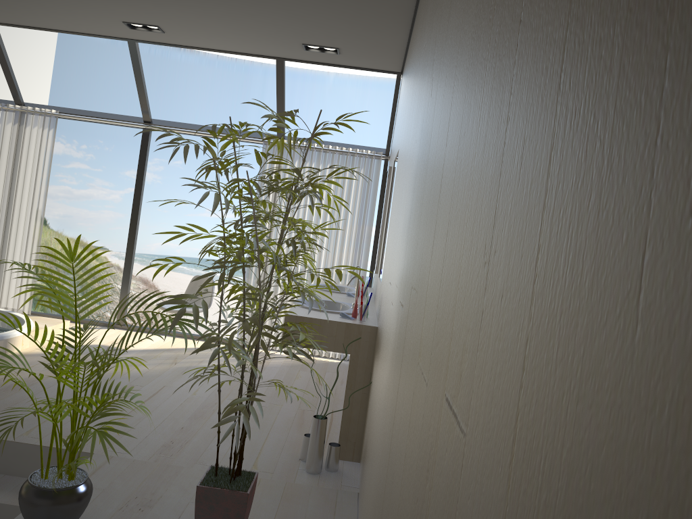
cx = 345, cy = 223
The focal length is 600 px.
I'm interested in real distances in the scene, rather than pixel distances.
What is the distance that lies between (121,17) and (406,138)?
3.09 metres

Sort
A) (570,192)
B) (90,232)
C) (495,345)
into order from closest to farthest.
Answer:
(570,192) → (495,345) → (90,232)

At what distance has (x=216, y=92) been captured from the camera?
16.2m

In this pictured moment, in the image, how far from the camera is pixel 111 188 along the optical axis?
15327 mm

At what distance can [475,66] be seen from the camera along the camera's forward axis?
0.95 m

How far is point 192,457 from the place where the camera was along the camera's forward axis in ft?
10.3

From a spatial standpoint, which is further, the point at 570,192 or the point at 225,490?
the point at 225,490

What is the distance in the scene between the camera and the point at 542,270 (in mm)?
457

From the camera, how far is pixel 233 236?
7.54 feet

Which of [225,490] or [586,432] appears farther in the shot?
[225,490]

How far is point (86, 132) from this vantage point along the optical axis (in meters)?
14.9

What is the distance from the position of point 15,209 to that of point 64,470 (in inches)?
178

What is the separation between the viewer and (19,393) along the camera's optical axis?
3769 mm

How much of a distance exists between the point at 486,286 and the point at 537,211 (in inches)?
7.0

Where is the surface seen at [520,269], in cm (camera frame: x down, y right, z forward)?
(4, 15, 52)

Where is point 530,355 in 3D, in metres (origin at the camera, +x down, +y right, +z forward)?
(0.10, 0.14, 0.46)

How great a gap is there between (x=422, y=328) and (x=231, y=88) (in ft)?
52.1

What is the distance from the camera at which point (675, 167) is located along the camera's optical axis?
0.28m

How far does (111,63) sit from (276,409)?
528 inches

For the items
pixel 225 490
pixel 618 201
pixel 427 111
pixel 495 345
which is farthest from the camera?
pixel 225 490

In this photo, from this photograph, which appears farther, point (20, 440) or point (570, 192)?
point (20, 440)

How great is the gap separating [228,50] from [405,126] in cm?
268

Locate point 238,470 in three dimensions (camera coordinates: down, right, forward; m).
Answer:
(0.98, -0.42, 2.36)
